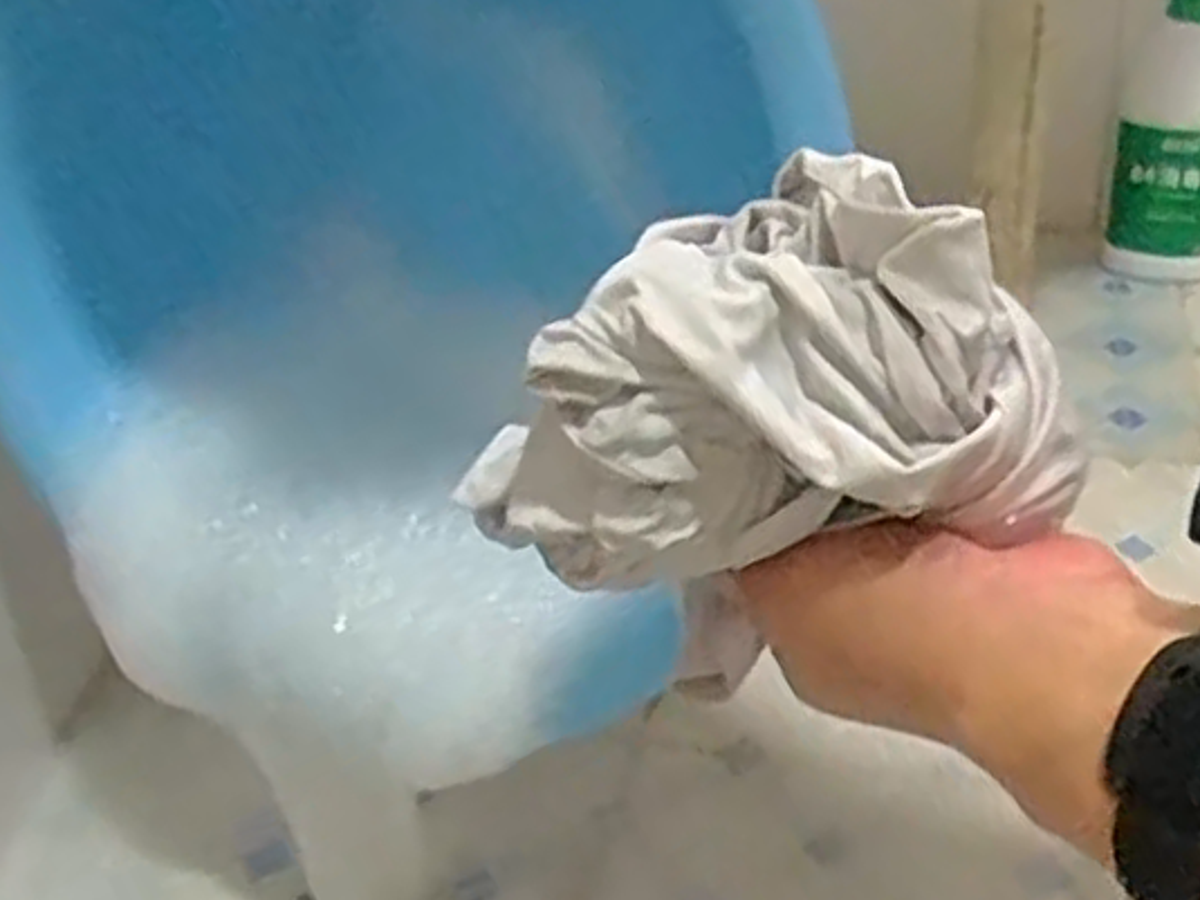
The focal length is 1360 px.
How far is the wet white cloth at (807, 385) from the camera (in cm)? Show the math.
Edge pixels: (461, 502), (988, 238)
True size ~ 14.4 cm
Apparent size = sqrt((988 - 461)**2 + (502 - 238)**2) = 589 px
Distance from the camera = focal length * true size / apparent size = 1360 * 14.4 / 589 = 33.2 cm
